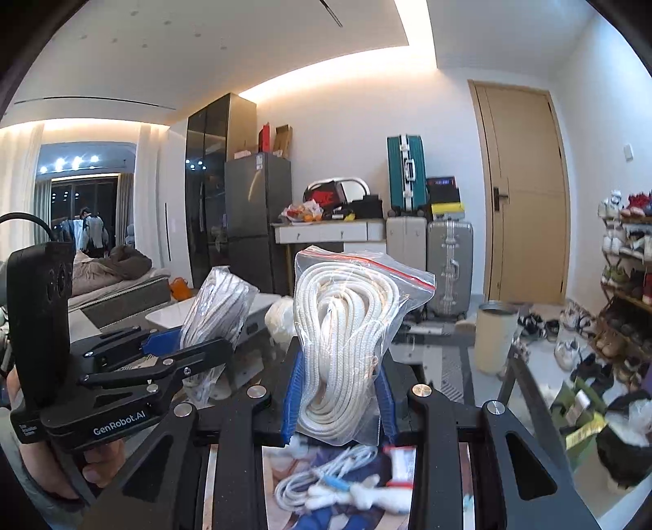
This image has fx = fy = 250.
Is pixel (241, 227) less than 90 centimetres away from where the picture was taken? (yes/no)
No.
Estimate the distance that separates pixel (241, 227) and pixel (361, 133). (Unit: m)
1.439 metres.
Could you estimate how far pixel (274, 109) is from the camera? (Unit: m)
2.320 metres.
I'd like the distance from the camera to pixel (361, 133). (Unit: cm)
207.6 centimetres.
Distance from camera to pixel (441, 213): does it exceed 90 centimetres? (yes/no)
Yes.
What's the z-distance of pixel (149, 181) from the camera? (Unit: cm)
251.9 centimetres.
